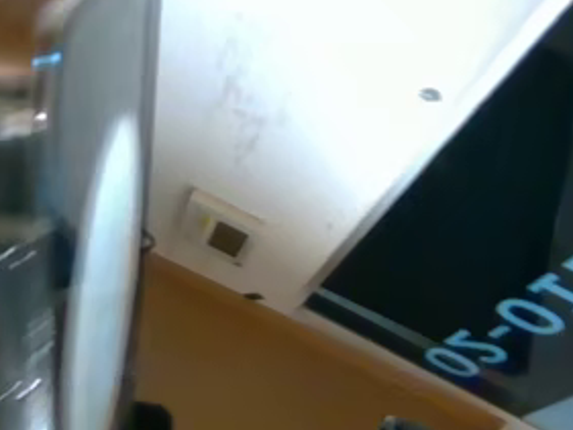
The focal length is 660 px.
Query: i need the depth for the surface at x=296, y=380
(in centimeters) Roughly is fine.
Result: Approximately 111 centimeters.
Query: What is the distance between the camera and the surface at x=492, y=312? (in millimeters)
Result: 1020 millimeters or so.
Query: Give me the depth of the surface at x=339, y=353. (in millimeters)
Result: 1161 millimeters or so.
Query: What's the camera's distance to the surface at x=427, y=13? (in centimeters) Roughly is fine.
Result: The surface at x=427, y=13 sits about 66 centimeters away.
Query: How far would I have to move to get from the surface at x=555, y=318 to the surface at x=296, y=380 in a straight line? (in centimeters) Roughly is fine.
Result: Roughly 39 centimeters in a straight line.
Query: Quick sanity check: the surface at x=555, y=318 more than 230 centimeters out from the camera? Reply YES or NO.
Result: NO
